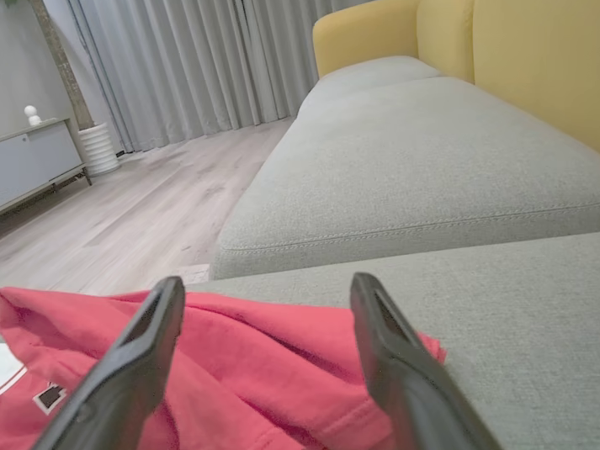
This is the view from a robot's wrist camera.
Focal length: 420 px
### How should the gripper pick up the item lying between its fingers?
Pinch a raised fold of the fabric and lift it slowly so it doesn't snag or slip.

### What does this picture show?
A gripper's two dark fingers are over a crumpled red cloth by a grey and yellow sofa, in a room with a wood-look floor, grey curtains and a low cabinet.

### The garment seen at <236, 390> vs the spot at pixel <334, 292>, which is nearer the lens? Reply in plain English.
Should be the garment seen at <236, 390>.

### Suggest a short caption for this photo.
Laundry pick-up on the living room sofa.

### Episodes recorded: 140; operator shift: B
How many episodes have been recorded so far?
140 episodes have been recorded.

